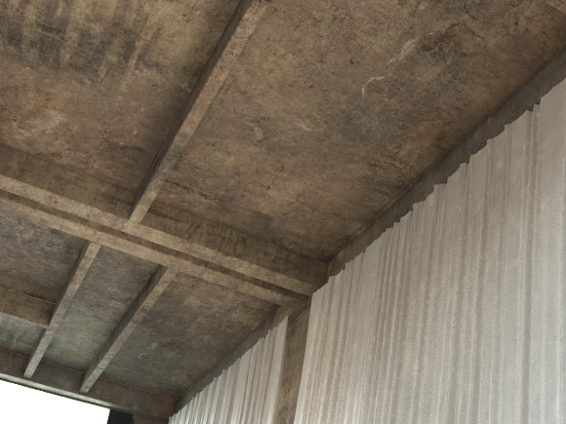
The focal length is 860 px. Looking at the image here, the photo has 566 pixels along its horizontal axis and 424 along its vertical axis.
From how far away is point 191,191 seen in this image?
1437 centimetres

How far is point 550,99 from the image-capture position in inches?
397

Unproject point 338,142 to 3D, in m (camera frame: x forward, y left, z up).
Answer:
(12.72, -0.80, 0.98)

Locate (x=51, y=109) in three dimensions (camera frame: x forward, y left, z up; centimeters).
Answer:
(1316, 339, 146)

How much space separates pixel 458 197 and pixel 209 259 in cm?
526

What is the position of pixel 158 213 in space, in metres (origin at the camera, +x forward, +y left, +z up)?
(14.66, 2.08, -0.05)

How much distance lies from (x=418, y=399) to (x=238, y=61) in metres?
4.96

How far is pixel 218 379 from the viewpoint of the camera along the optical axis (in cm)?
1920

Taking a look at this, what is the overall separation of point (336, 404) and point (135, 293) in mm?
6610

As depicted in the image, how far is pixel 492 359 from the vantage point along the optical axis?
917cm

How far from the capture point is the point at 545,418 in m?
7.90

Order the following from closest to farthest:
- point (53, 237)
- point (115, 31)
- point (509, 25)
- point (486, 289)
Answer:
point (486, 289)
point (509, 25)
point (115, 31)
point (53, 237)

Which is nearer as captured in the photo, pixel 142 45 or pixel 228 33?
pixel 228 33

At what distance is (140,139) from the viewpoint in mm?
13420

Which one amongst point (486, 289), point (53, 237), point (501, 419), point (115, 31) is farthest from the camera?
point (53, 237)

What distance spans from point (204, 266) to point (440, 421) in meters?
6.71

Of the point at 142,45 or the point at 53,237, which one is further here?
the point at 53,237

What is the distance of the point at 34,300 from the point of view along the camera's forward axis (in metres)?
18.7

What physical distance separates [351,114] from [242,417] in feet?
23.7

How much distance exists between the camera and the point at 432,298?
10.9m

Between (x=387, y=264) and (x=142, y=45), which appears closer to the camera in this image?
(x=142, y=45)

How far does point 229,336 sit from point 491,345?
1037 cm

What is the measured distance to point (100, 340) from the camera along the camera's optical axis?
20.2 m
